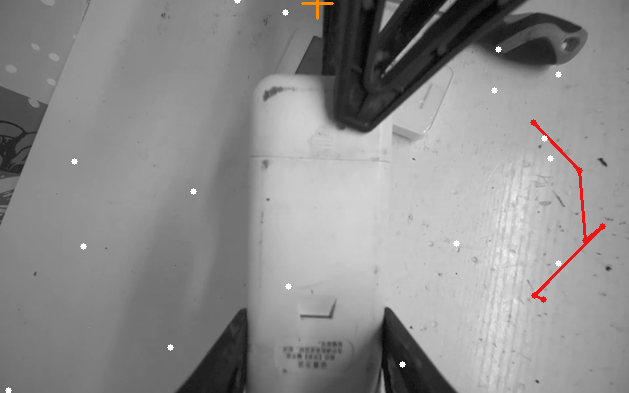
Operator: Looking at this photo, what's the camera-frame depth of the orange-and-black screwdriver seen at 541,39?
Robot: 0.149 m
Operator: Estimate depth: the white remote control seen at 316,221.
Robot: 0.082 m
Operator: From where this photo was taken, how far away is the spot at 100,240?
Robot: 0.213 m
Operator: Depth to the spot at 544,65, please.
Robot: 0.164 m
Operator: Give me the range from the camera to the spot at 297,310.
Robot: 0.081 m
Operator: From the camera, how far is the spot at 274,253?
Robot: 0.082 m
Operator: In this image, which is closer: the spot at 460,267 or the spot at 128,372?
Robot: the spot at 460,267
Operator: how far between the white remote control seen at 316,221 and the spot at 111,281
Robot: 0.233 m
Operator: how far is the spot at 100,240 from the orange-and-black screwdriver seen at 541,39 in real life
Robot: 0.391 m
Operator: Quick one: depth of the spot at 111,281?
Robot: 0.203 m
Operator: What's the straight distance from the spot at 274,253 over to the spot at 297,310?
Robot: 0.021 m
